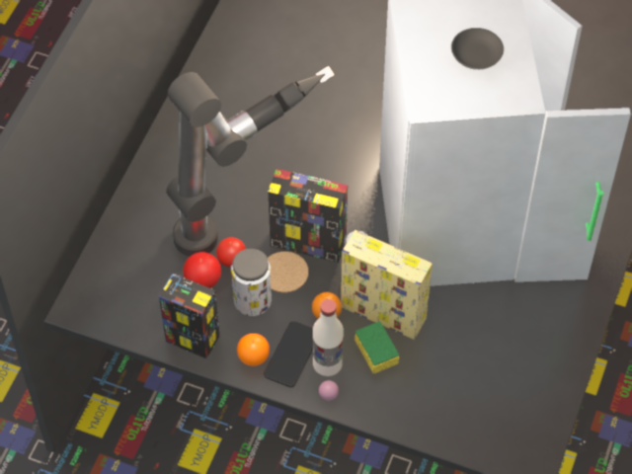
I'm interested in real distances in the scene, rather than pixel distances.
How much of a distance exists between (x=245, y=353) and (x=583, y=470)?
1067mm

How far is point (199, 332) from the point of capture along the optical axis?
10.926ft

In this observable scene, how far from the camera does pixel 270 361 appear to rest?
3.404m

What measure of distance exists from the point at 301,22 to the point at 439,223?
2.673 ft

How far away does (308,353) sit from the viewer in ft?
11.206

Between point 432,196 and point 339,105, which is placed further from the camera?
point 339,105

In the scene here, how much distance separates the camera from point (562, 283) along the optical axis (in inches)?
138.42

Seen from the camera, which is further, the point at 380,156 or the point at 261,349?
the point at 380,156

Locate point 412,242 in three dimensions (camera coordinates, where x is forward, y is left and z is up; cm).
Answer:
(336.3, -19.5, -1.1)

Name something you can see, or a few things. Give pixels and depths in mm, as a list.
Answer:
- ball (328, 390): 3335 mm
- coaster (287, 272): 3527 mm

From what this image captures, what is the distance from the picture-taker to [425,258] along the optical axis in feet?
11.214

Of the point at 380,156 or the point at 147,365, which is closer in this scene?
the point at 380,156

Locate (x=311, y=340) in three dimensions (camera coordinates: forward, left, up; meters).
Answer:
(3.432, 0.009, -0.213)

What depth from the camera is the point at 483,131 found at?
3.066m

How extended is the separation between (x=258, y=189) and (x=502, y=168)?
68.0 centimetres

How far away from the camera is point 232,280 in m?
3.406

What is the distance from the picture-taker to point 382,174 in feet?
11.850

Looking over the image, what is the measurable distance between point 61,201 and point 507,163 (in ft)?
3.249
